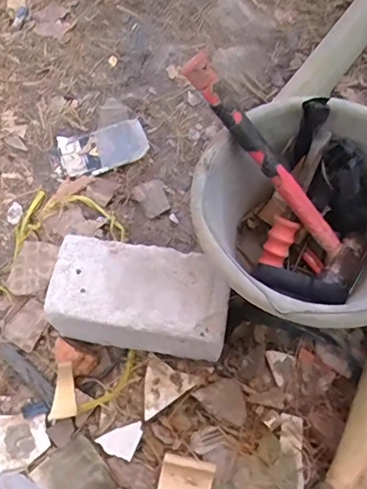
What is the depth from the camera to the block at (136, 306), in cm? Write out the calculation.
Edges: (48, 283), (227, 311)
Actual size across the line of sight: about 21.3 cm
Size in the image = sqrt((227 - 48)^2 + (311 - 283)^2) = 181 px
Focal length: about 500 px
Depth = focal length * actual size / size in the image = 500 * 21.3 / 181 = 58.8 cm
